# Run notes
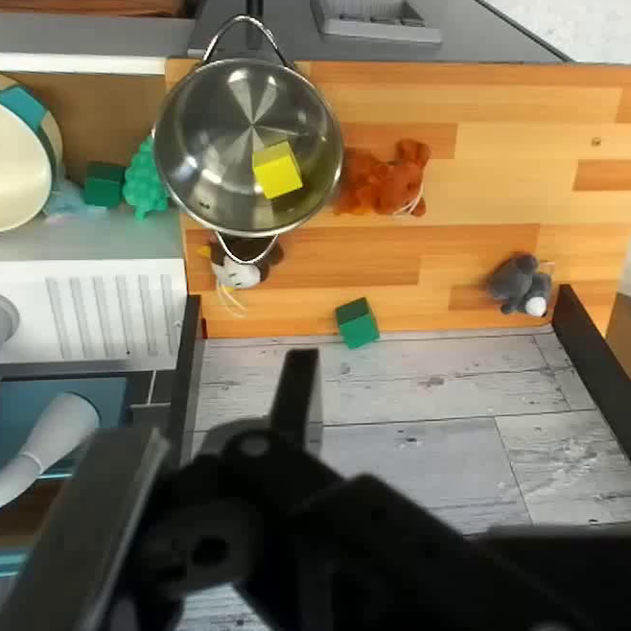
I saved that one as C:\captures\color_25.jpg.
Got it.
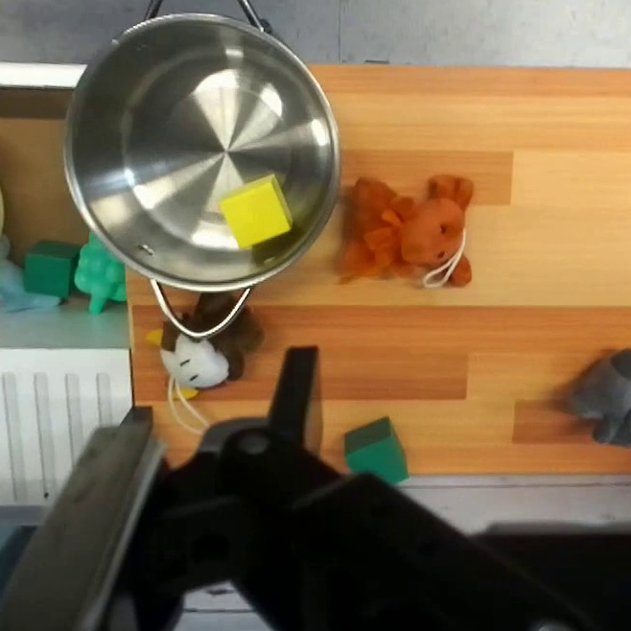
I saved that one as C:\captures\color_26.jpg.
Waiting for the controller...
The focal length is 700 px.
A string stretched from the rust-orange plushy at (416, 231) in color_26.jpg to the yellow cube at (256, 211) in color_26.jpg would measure 3.5 inches.
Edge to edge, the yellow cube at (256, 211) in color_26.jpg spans 1.4 inches.
